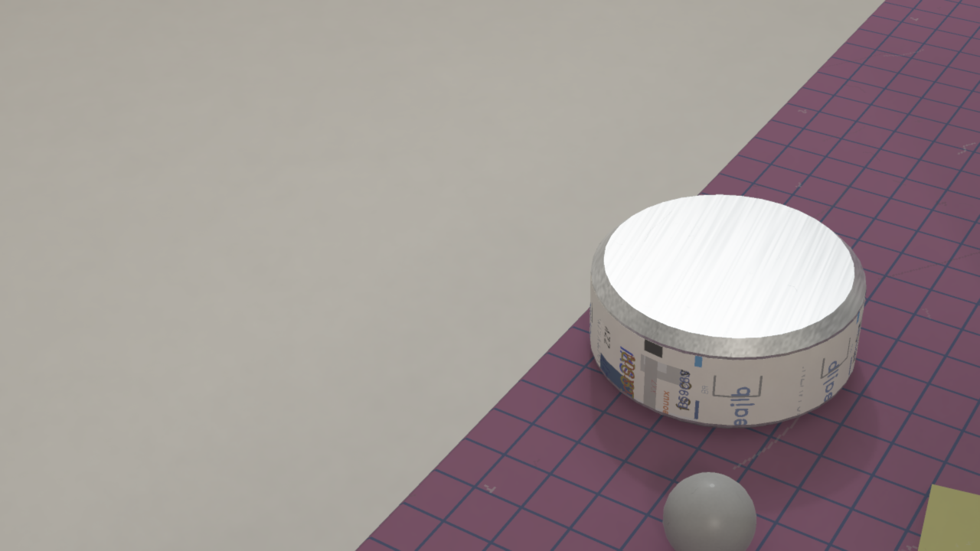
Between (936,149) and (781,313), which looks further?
(936,149)

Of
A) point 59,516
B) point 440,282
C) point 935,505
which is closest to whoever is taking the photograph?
point 935,505

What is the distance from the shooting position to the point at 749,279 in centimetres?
43.7

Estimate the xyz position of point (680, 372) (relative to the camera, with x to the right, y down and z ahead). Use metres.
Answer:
(0.056, 0.029, 0.422)

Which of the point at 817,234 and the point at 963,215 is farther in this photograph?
the point at 963,215

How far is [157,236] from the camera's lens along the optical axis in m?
1.705

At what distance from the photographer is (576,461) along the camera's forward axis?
425 millimetres

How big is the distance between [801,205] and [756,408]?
13.2cm

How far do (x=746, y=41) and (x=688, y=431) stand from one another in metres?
1.711

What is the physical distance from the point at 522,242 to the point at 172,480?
0.515 meters

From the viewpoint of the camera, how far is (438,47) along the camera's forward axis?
208.8 centimetres

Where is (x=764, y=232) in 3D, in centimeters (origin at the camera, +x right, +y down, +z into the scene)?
(8.8, -1.4, 45.8)

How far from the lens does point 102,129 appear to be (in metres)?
1.919

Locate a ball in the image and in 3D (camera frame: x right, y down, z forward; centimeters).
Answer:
[709, 514], at (5.7, 6.3, 37.5)

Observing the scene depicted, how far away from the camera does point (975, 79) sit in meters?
0.608

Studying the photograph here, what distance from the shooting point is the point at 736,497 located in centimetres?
37.9

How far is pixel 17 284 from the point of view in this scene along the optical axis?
1634 millimetres

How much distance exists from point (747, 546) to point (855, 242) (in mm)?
167
